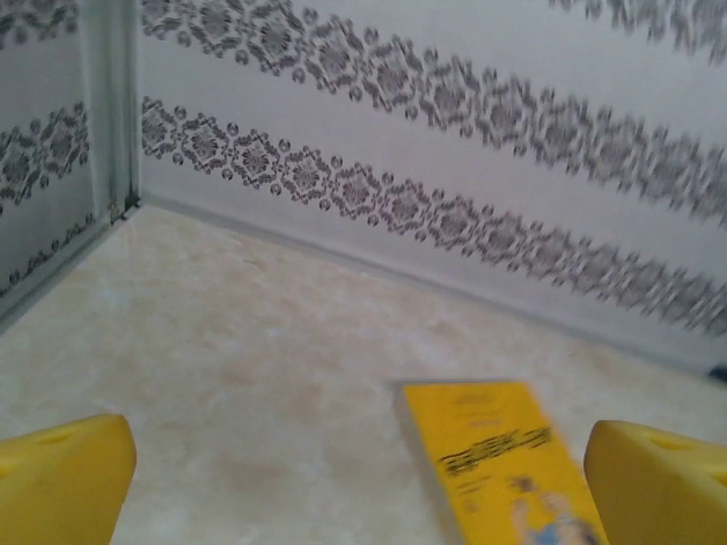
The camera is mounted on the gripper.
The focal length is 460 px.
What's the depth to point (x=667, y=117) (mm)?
approx. 442 millimetres
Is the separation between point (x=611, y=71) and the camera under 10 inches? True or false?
false
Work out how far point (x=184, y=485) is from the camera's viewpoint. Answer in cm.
approx. 29.9 centimetres
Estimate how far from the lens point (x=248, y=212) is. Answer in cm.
approx. 55.5 centimetres
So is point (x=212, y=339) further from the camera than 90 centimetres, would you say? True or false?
false
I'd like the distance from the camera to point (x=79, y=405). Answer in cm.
approx. 31.9 centimetres
